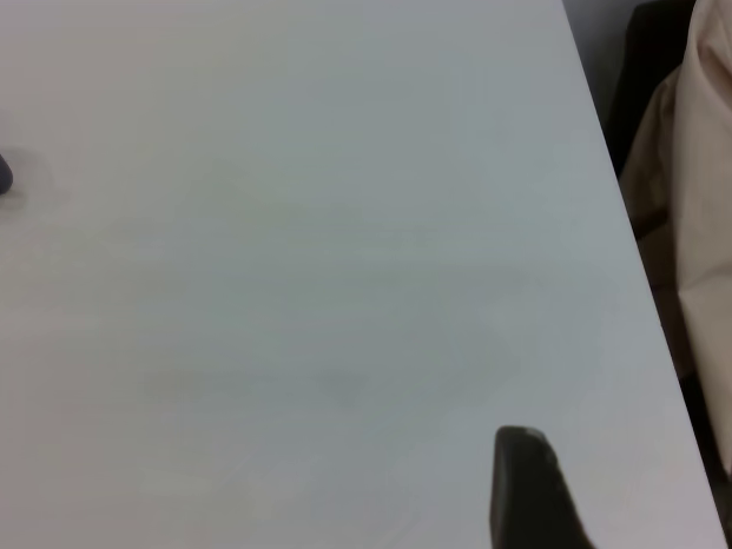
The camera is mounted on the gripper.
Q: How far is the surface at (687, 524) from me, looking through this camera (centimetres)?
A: approximately 46.2 centimetres
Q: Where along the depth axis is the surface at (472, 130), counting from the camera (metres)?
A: approximately 0.634 metres
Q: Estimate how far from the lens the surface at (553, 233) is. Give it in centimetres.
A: approximately 57.8 centimetres
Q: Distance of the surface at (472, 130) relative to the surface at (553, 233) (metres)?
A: approximately 0.123 metres
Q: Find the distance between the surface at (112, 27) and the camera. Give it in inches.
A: approximately 26.5 inches
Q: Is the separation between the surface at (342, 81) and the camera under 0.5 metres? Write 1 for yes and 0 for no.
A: 0
